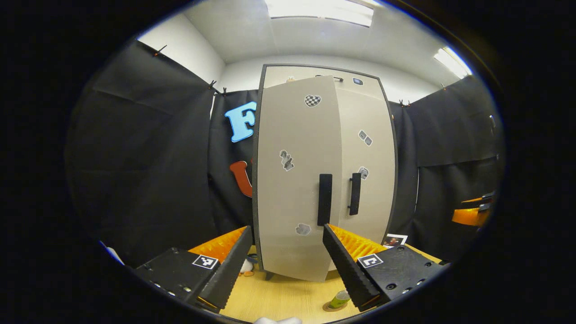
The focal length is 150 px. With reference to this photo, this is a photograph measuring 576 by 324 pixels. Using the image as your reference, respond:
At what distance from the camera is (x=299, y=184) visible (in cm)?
36.2

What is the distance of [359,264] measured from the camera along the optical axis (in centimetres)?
6.3

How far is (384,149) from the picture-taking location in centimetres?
41.3

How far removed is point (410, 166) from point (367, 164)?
934mm

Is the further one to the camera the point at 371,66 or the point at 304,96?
the point at 371,66

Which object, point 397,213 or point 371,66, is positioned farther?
point 371,66

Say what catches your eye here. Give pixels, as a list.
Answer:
- small green bottle [340, 299]
- wooden table [279, 297]

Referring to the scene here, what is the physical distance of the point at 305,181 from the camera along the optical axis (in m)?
0.355

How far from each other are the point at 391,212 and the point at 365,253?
18.96 inches

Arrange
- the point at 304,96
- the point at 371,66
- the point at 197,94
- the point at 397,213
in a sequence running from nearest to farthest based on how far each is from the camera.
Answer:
the point at 304,96
the point at 197,94
the point at 397,213
the point at 371,66

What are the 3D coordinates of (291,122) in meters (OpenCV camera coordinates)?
(0.001, -0.129, 0.375)

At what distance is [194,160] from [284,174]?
748mm

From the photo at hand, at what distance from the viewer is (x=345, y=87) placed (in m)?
0.438

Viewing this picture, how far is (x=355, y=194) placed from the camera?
334 millimetres

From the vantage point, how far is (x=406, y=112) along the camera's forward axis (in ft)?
3.063

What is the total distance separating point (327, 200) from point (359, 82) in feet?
1.682

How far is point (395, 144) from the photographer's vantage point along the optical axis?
0.414m

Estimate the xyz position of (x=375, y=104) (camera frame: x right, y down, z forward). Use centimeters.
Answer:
(30.2, -24.6, 41.6)
